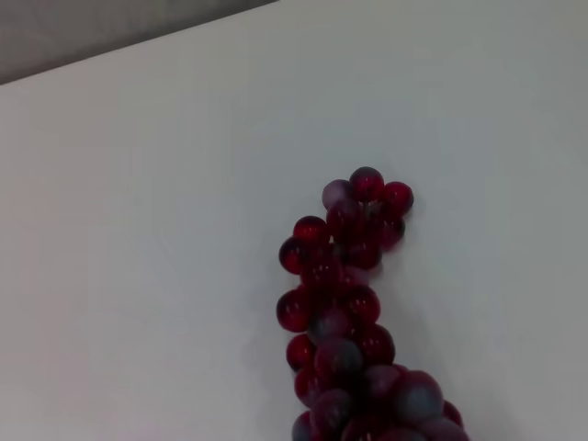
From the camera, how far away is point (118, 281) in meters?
0.300

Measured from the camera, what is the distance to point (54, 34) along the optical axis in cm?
41.8

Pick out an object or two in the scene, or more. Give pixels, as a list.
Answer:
- grape (345, 275)

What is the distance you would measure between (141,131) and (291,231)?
13.5 centimetres

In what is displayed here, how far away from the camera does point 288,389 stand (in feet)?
0.815

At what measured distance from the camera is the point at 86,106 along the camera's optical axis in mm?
393

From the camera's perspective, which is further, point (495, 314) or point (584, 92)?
point (584, 92)

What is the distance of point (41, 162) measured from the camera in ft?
1.206

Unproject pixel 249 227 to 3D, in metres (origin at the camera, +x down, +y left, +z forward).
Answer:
(0.002, 0.021, 0.304)

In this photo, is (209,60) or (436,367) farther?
(209,60)

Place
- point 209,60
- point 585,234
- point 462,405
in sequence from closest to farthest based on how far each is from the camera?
point 462,405 < point 585,234 < point 209,60

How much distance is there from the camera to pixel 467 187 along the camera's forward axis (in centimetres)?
29.2

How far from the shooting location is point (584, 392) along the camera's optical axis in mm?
224

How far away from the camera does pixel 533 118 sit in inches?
12.23

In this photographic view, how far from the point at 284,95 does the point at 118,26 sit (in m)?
0.152

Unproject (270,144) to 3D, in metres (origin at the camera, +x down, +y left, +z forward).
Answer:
(-0.047, 0.010, 0.338)

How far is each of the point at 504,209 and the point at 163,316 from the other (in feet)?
0.587

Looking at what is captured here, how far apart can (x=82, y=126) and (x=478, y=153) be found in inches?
10.05
